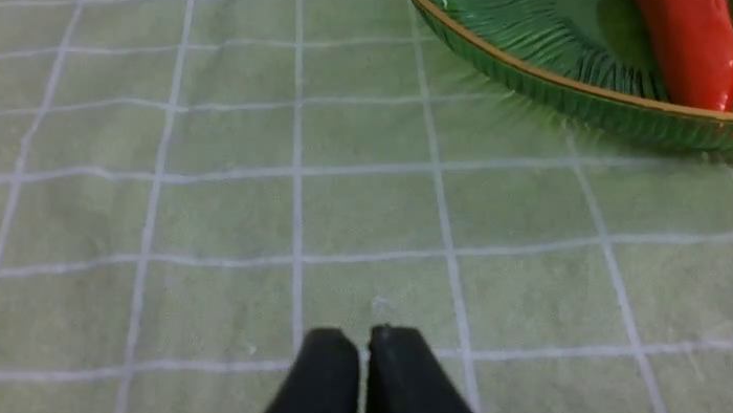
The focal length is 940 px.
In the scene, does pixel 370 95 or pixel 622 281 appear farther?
pixel 370 95

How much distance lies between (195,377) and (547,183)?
0.132 meters

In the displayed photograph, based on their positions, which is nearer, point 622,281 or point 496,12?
point 622,281

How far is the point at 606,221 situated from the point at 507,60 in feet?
0.204

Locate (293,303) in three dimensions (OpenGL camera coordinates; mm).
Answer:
(-22, -29, -282)

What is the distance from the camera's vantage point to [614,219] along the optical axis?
0.304 metres

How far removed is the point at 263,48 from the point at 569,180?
13.6 centimetres

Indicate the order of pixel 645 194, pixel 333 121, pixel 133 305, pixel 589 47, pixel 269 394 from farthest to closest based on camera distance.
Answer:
pixel 589 47, pixel 333 121, pixel 645 194, pixel 133 305, pixel 269 394

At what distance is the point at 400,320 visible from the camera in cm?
27.7

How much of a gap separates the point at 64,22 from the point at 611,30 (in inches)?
8.89

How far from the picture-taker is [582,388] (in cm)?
26.0

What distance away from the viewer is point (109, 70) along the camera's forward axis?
1.204 ft

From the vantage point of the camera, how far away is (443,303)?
0.922ft

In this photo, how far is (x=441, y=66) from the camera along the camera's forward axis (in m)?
0.367

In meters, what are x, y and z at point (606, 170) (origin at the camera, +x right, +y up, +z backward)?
(0.081, 0.012, -0.321)

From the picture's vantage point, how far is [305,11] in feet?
1.301

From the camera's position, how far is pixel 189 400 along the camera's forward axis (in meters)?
0.258

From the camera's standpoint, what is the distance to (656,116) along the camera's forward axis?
11.51 inches

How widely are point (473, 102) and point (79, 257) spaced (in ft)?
0.495

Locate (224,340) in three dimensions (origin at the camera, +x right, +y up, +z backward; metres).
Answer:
(-0.041, -0.038, -0.272)

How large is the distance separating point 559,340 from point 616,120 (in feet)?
0.259

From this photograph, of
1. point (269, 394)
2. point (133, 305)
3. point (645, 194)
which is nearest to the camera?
point (269, 394)

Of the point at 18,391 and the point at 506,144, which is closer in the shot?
the point at 18,391
